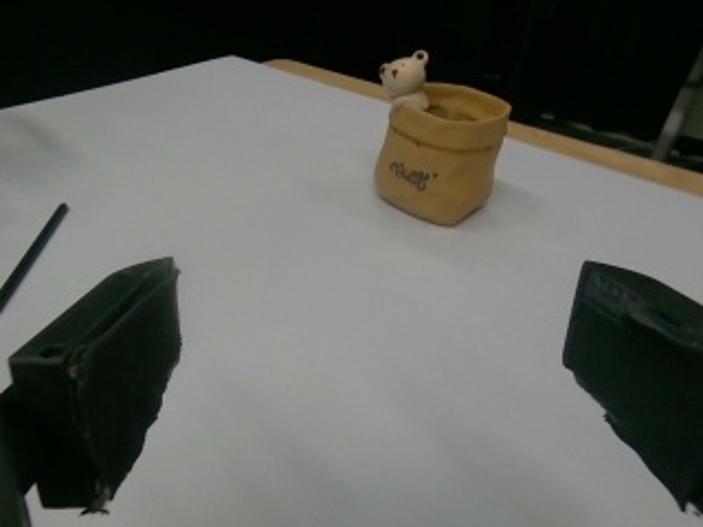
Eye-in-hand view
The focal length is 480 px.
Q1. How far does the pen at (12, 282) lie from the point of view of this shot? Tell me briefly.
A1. Roughly 26.9cm.

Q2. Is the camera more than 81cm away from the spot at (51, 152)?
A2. No.

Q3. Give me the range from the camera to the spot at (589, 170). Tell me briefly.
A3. The spot at (589, 170) sits about 42.2cm away.

